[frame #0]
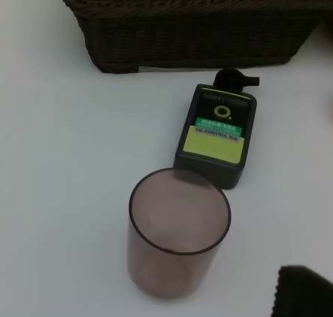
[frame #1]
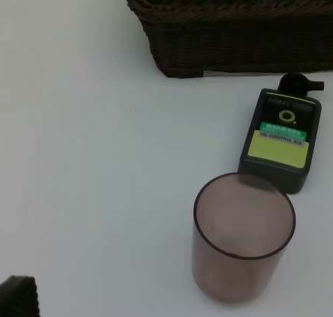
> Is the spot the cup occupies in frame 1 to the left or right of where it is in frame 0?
Right
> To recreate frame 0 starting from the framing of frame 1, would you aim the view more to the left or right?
Right
